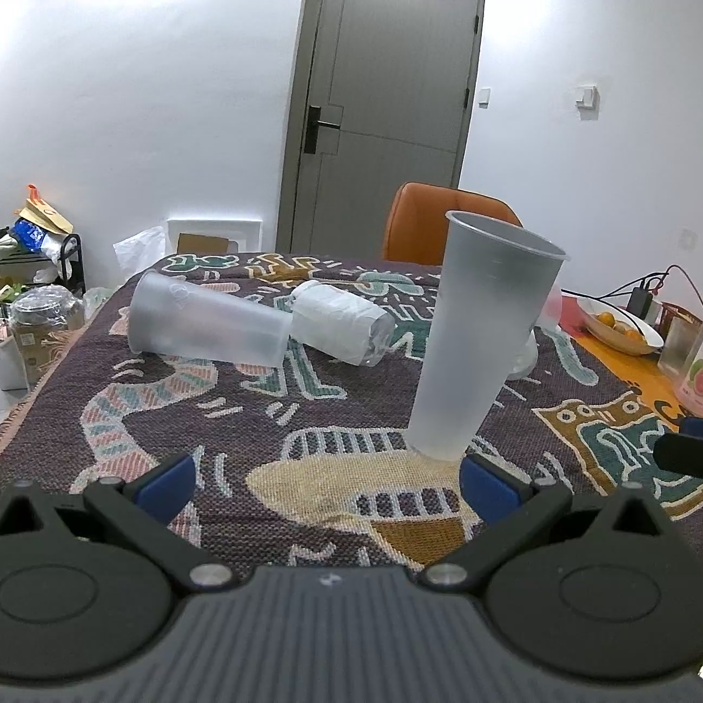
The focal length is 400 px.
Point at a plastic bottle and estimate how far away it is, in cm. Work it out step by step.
Pixel: (342, 325)
Opposite edges: (290, 305), (389, 343)
Size in the image = sqrt((389 - 290)^2 + (343 - 305)^2) = 106 px
True size ≈ 11.0 cm
Depth = focal length * true size / size in the image = 400 * 11.0 / 106 = 41.5 cm
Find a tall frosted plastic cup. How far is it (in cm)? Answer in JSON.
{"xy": [485, 336], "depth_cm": 24.6}
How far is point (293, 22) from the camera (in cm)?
133.1
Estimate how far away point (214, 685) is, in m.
0.036
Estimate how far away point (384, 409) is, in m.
0.364
